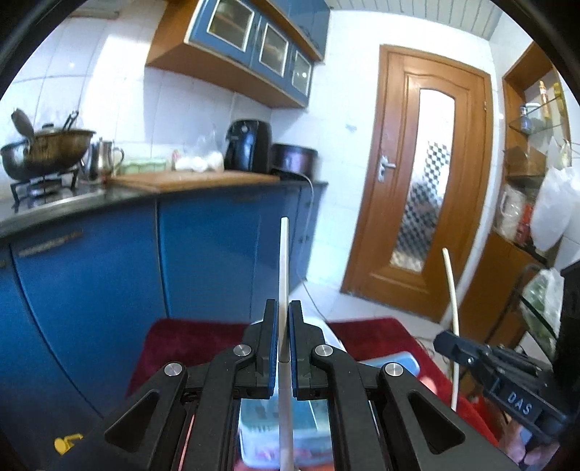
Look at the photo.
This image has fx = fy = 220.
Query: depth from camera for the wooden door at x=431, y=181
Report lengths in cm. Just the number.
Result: 118.1
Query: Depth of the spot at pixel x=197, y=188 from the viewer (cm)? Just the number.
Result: 53.7
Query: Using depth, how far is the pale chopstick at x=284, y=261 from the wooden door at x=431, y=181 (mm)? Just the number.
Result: 1467
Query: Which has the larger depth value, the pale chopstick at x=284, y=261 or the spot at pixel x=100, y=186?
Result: spot at pixel x=100, y=186
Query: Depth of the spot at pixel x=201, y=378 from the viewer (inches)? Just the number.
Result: 2.5
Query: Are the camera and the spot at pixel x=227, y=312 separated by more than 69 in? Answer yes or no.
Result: No
